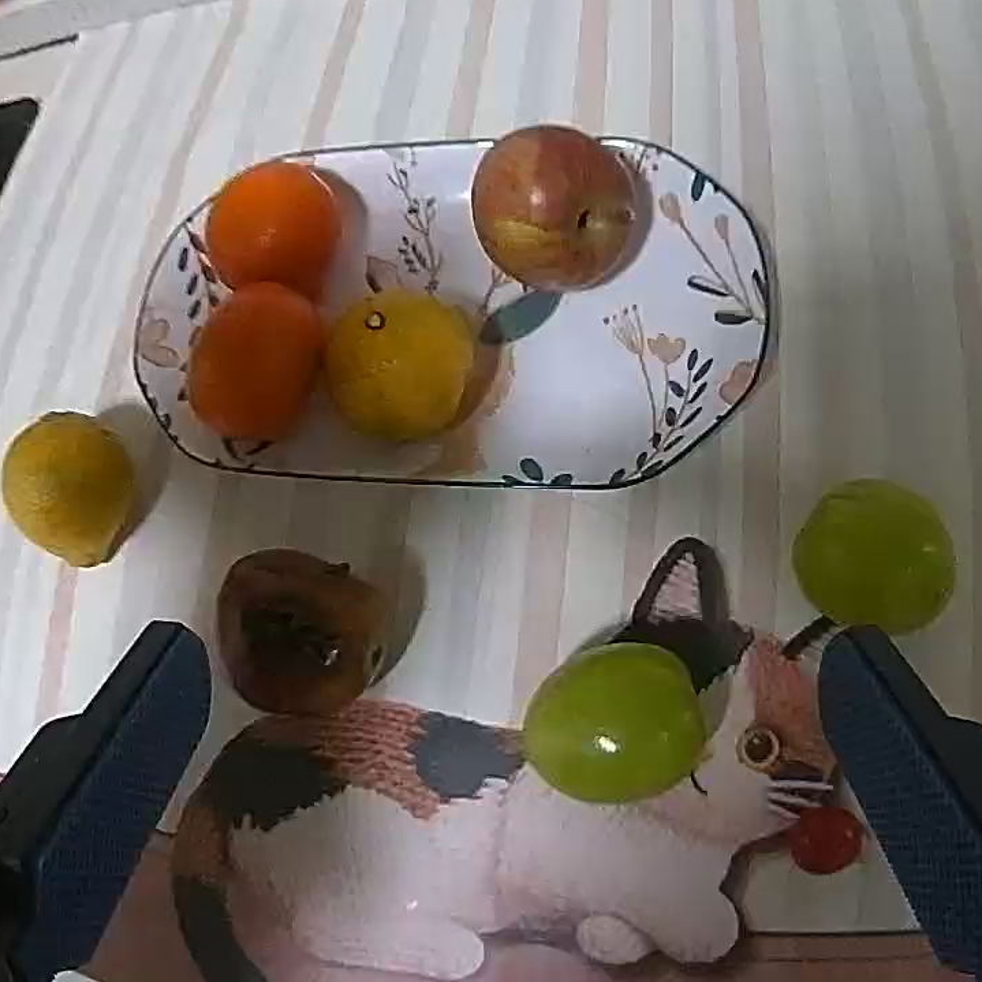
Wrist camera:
With fingers that open to 10 cm, is the yellow lemon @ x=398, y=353 narrow enough for the gripper to close around it? Yes or no?
Yes.
In the picture, would the plate @ x=596, y=389 be moved right or left to get to the yellow lemon?
left
Compared to the red apple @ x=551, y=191, does the yellow lemon lie to the left or the right in this wrist-camera image?
left
Is the red apple less broad than 3 cm? Yes or no?
No.
On the screen, which way vertically is the plate @ x=596, y=389 from the red apple? Up or down?
down
